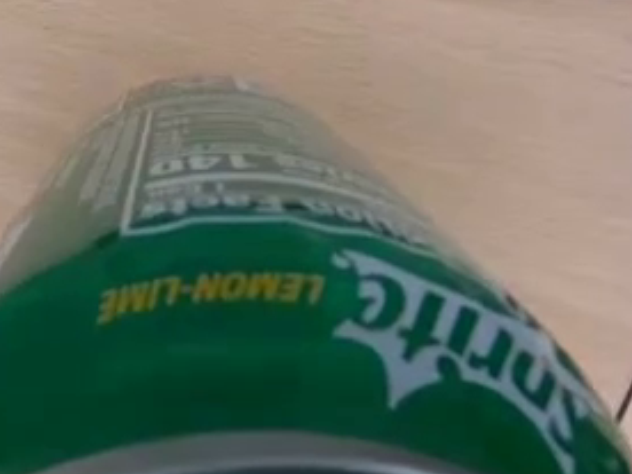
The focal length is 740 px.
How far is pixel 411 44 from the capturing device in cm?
15.0

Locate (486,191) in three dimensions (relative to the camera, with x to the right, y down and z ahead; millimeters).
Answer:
(33, -9, 161)

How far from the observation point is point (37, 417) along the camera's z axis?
0.162 feet

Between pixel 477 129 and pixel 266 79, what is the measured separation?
42 millimetres

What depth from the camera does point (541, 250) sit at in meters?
0.166

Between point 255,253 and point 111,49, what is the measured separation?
3.76 inches

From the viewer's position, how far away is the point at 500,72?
6.08 inches

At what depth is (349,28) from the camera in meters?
0.147

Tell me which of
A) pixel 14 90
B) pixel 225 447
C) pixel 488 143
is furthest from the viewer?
pixel 488 143

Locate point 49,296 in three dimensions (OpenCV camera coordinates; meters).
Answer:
(-0.021, 0.005, 0.057)

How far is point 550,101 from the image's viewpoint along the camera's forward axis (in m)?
0.158

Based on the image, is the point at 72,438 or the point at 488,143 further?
the point at 488,143

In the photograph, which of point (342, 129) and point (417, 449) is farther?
point (342, 129)

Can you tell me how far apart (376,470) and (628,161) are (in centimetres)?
13.1

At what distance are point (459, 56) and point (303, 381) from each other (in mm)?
113

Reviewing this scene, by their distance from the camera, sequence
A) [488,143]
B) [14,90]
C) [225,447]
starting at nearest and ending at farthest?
[225,447] → [14,90] → [488,143]

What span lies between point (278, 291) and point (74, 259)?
0.058 ft

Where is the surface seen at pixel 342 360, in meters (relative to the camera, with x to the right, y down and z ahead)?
(0.002, 0.009, 0.053)

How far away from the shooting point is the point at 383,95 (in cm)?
15.2

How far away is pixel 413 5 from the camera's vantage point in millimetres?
148

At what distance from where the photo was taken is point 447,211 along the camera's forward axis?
0.527 ft

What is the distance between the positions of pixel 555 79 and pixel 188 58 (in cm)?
7.0

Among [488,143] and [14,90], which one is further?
[488,143]
